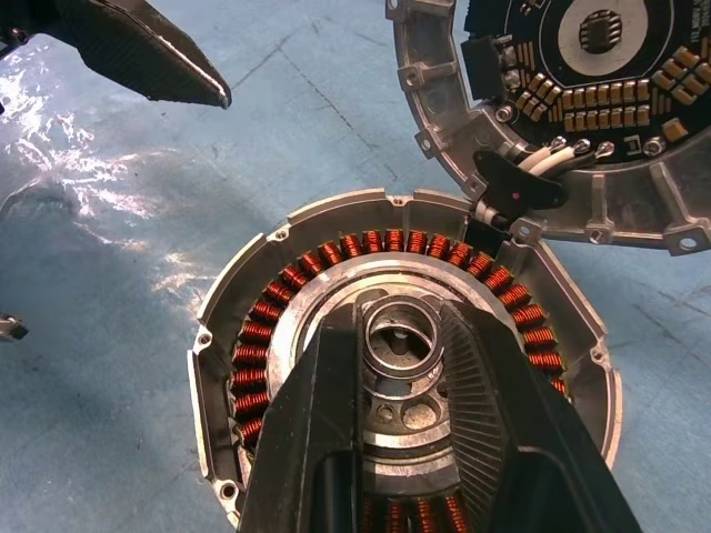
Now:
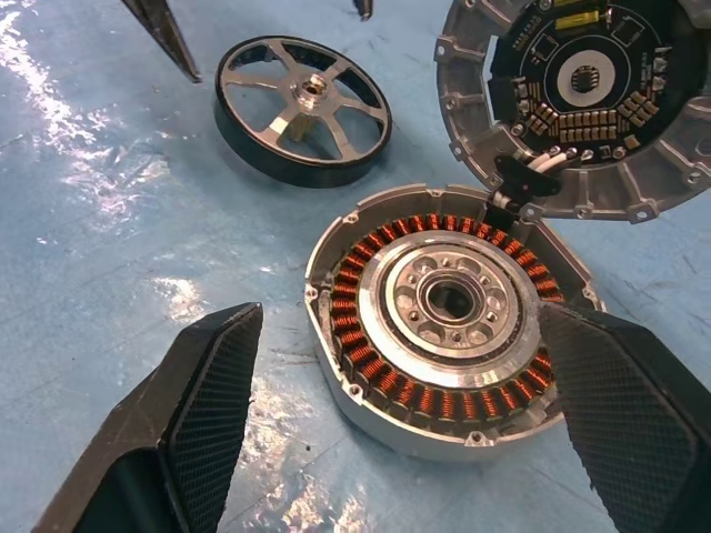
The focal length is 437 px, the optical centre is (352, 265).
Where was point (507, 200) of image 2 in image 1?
[492, 213]
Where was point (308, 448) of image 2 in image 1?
out of view
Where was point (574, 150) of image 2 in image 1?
[587, 142]
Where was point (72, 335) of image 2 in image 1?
out of view
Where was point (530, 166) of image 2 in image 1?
[522, 165]
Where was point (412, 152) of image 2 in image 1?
[376, 151]
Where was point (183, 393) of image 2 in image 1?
on the gripper
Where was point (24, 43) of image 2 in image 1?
out of view
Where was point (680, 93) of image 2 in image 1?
out of view
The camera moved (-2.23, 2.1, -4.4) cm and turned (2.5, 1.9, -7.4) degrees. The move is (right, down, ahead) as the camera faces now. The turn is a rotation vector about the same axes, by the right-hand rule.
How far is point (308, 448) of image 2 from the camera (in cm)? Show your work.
In image 1: out of view, so can't triangulate
Depth by eye ≈ 14.3 cm
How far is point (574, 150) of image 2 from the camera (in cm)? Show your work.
In image 1: (587, 142)
Lens distortion: small
Corrected for the turn = (587, 142) rotated by (-2.5, -1.9, 7.4) degrees = (579, 194)
Shift in y = 194 - 150 = 44 px
Pixels from centre = 194 - 265 = -71 px
Depth = (focal length · move down - pixels from centre · move ahead) / shift = (437 · 2.1 - (-71) · (-4.4)) / 44 = (917.7 - 312.4) / 44 = 605.3 / 44 = 13.8 cm
